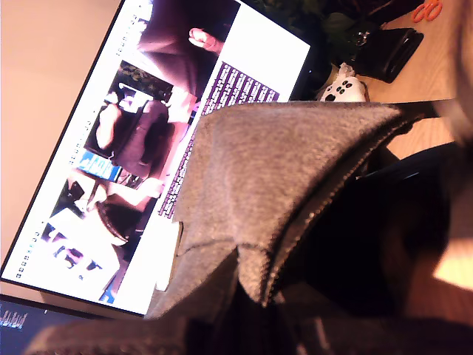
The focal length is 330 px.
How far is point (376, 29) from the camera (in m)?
0.626
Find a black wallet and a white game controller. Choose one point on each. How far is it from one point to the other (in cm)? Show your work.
Black wallet: pixel (386, 51), depth ≈ 57.0 cm
White game controller: pixel (347, 89), depth ≈ 58.4 cm
Gap across the image ≈ 8.6 cm
Depth gap = 58.4 - 57.0 = 1.4 cm
Straight-line distance = √(gap across the image² + depth gap²) = √(8.6² + 1.4²) = 8.7 cm
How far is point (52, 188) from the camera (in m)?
0.481
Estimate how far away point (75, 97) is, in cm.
49.2
